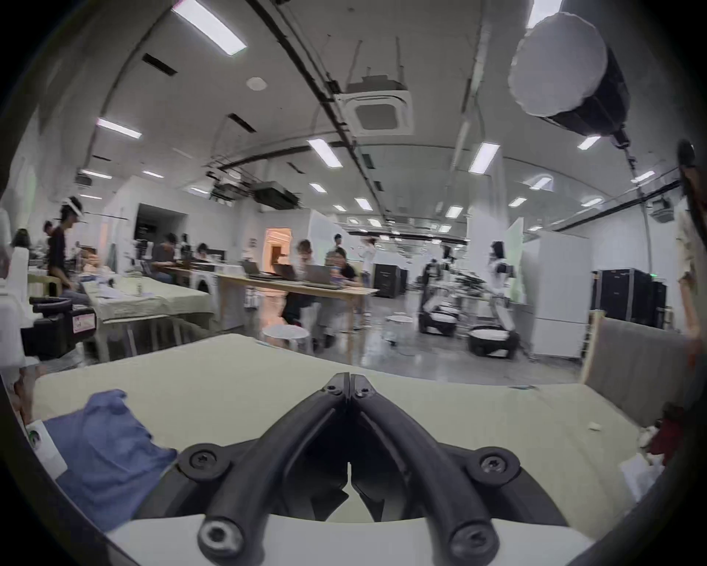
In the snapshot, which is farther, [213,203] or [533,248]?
[213,203]

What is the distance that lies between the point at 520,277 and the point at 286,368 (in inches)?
141.52

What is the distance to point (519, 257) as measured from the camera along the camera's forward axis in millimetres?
2680

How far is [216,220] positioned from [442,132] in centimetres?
767.7

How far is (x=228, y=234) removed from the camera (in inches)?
266.02

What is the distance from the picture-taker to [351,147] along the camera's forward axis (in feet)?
12.91

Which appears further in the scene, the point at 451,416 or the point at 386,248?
the point at 386,248

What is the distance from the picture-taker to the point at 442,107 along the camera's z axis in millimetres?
3414

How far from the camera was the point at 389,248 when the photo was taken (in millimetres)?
8703

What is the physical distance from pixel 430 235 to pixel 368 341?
6835 mm

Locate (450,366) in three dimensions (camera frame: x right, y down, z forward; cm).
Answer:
(107.1, 91.9, 204.9)

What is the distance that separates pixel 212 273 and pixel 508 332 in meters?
3.80

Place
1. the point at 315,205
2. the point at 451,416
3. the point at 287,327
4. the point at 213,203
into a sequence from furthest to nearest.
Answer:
1. the point at 315,205
2. the point at 213,203
3. the point at 287,327
4. the point at 451,416

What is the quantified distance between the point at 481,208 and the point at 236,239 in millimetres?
8143

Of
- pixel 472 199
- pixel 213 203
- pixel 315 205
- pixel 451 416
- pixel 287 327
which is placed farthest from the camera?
pixel 315 205

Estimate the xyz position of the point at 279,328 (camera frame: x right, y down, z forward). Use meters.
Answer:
(-0.541, 0.326, 1.442)

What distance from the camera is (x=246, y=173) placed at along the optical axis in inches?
242.88

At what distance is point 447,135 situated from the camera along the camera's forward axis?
4410 millimetres

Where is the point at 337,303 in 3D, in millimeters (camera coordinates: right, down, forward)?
(-186, 231, 2435)

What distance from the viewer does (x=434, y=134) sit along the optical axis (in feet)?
14.90

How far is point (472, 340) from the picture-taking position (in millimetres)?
2444

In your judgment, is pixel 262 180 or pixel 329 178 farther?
pixel 329 178

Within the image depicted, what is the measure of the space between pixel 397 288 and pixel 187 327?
23.420 feet
